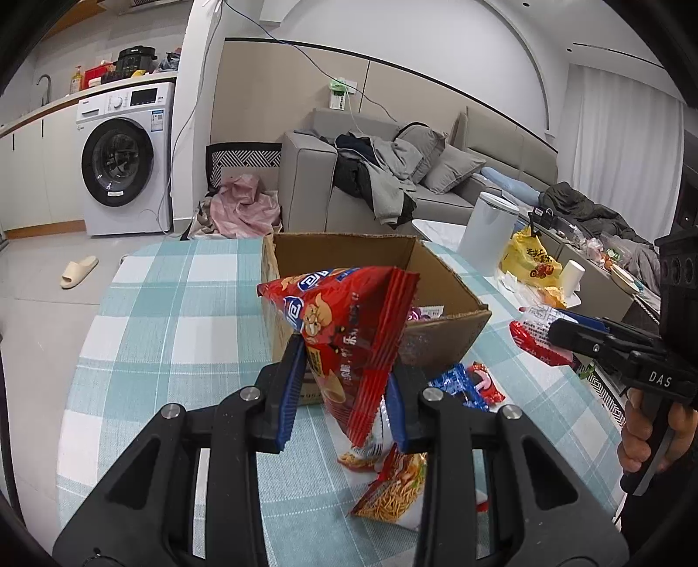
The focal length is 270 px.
Depth-wise, the spot at (210, 68) or the spot at (510, 107): which comes first?
The spot at (210, 68), I think.
Estimate the camera's range to the red snack bag near (344, 330).
Looks like 92 mm.
How far away from the viewer does the spot at (473, 387) sit?
231 mm.
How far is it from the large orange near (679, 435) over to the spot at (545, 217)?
I can't tell, because I don't see any large orange.
Give the pixel coordinates of the checked table.
(174, 314)
